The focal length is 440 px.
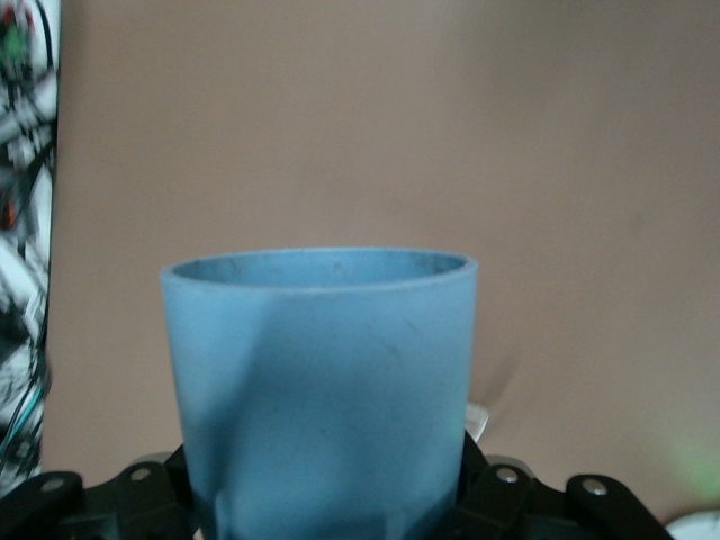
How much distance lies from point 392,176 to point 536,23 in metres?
0.204

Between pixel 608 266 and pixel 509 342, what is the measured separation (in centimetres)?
14.4

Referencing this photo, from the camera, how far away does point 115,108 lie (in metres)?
0.508

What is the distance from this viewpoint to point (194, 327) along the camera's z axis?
0.271ft

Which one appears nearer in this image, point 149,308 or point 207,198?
point 207,198

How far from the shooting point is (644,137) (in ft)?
1.457

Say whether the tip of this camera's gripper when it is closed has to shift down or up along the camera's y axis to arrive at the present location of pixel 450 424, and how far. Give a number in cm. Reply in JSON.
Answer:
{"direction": "up", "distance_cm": 2.8}

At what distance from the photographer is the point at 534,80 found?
44.0 cm

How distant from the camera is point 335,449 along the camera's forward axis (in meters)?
0.082

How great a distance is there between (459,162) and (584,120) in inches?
5.17

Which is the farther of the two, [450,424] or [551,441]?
[551,441]

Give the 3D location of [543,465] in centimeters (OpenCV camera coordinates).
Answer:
(25.1, 26.5, 60.1)

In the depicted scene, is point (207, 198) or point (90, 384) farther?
point (90, 384)

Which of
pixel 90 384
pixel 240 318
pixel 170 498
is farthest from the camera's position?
pixel 90 384

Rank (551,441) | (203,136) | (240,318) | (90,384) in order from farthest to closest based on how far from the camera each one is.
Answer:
(90,384), (551,441), (203,136), (240,318)

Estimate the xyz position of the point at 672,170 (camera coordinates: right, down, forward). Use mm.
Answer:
(322, -109, 451)

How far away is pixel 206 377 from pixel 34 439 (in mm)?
859

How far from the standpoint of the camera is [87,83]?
0.502 meters

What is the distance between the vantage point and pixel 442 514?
0.103 metres

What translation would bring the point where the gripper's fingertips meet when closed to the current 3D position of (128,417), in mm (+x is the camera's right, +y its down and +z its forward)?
(-356, 162, 512)

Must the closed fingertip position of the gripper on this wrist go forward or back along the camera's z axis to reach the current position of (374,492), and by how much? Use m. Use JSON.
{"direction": "back", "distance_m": 0.078}

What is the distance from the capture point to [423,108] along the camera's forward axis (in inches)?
18.23

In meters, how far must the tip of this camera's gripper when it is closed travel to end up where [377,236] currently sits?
0.372

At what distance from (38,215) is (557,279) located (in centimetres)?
65.6

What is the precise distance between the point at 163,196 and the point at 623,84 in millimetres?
526

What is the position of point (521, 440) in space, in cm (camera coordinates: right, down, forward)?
(21.6, 22.6, 59.2)

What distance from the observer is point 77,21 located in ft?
1.576
